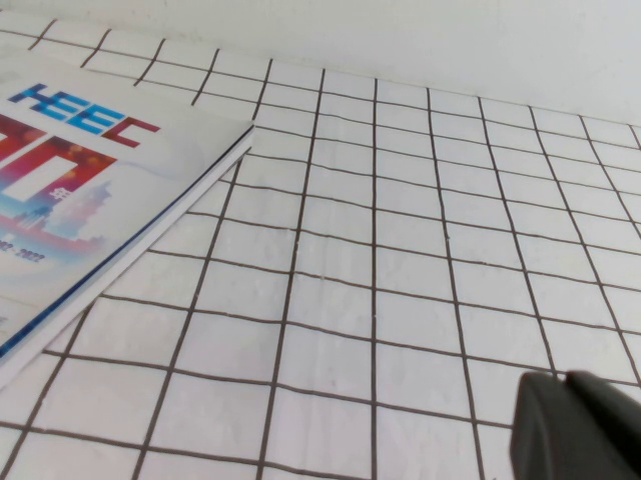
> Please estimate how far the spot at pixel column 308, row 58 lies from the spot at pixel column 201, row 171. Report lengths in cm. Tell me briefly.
They're about 23.5 centimetres apart.
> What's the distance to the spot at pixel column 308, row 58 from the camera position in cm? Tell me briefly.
Approximately 58.3 centimetres.
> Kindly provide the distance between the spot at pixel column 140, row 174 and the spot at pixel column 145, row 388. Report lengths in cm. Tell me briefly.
15.7 centimetres or so.
